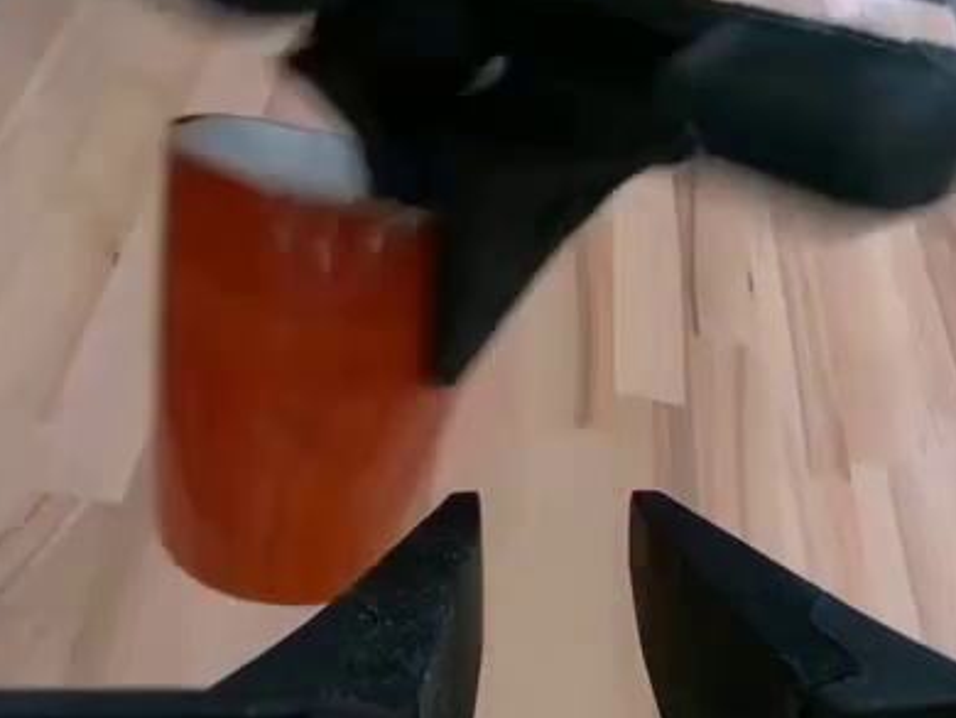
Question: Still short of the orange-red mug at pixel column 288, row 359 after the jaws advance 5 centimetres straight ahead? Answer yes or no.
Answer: yes

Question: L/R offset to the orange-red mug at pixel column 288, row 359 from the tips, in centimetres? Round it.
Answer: 6 centimetres to the left

